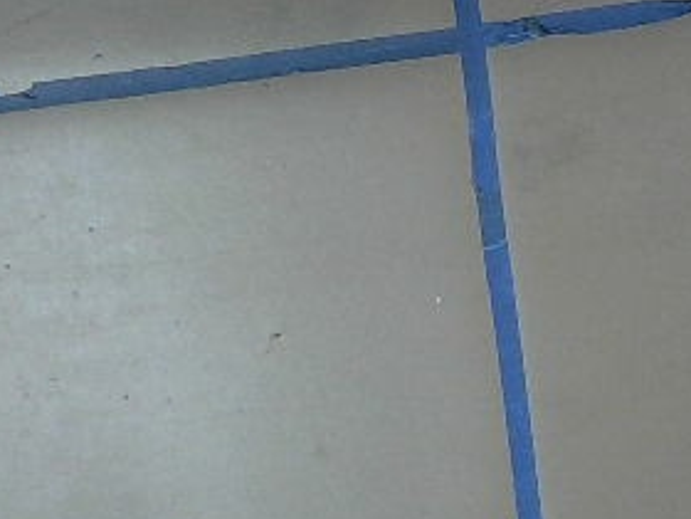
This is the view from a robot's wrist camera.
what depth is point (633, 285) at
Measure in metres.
0.461 metres

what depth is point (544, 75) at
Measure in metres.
0.444 metres

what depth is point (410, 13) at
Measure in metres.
0.443 metres

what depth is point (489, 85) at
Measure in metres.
0.447 metres

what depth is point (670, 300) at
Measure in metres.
0.461 metres

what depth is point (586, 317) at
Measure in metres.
0.466 metres

